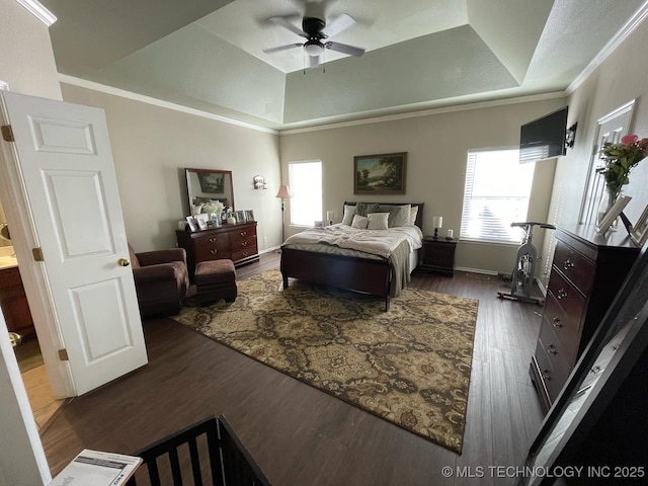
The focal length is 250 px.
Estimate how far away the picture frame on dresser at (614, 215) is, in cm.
150.3
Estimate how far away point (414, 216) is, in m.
4.941
